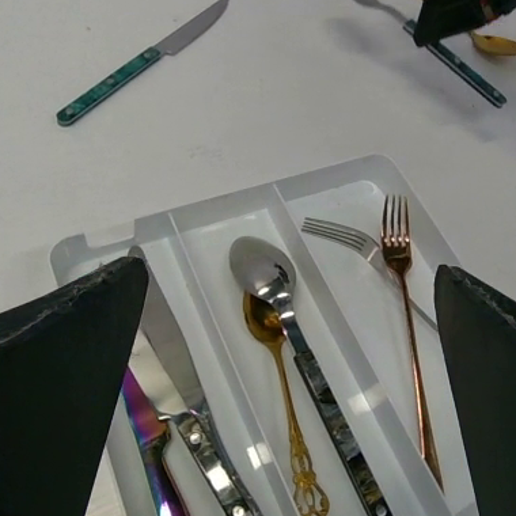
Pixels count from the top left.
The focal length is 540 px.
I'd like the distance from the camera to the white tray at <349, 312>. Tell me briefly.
385 millimeters from the camera.
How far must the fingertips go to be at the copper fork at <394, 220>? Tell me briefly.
My estimate: 270 millimeters.
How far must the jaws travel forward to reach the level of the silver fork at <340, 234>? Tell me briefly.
174 millimeters along the approach axis.
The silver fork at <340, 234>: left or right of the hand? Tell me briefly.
Right, I think.
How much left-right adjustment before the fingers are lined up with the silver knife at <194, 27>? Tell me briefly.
107 millimeters left, approximately.
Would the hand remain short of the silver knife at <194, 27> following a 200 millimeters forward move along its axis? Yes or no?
Yes
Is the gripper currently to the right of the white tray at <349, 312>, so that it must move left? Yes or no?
No
